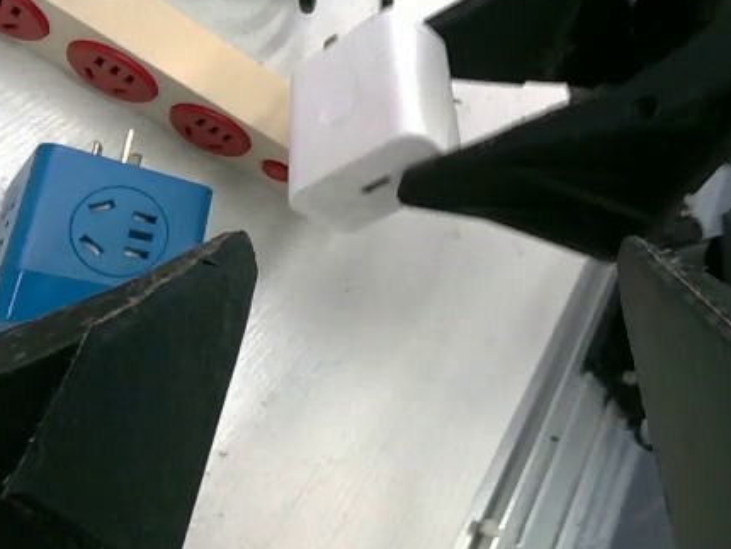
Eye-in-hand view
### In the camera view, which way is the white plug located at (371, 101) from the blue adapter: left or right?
right

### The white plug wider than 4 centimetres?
yes

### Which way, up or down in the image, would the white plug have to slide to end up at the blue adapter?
down

